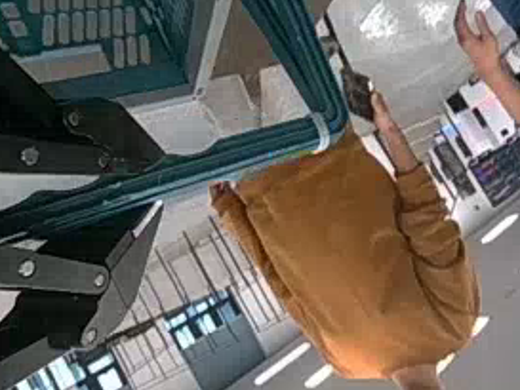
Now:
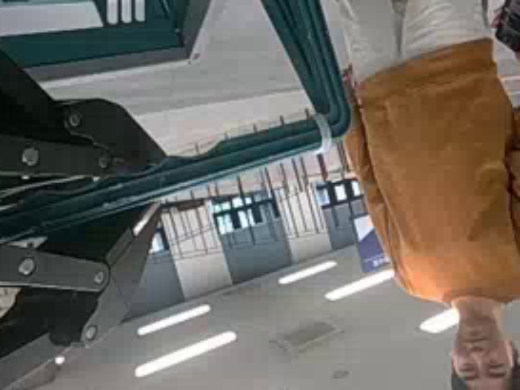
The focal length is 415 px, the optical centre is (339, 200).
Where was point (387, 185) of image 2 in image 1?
[289, 277]
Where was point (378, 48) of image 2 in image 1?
hidden
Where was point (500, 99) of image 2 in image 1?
[375, 168]
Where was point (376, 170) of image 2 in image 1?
[275, 264]
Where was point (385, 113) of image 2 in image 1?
[266, 209]
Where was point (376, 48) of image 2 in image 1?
hidden
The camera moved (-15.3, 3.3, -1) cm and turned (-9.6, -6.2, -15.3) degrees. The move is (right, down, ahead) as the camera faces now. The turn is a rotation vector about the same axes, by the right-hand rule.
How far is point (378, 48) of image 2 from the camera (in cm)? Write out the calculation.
Same point in image 1: hidden, so can't triangulate
Depth ≈ 105.4 cm
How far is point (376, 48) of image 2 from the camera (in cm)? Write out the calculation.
Same point in image 1: hidden, so can't triangulate
Depth ≈ 105.5 cm
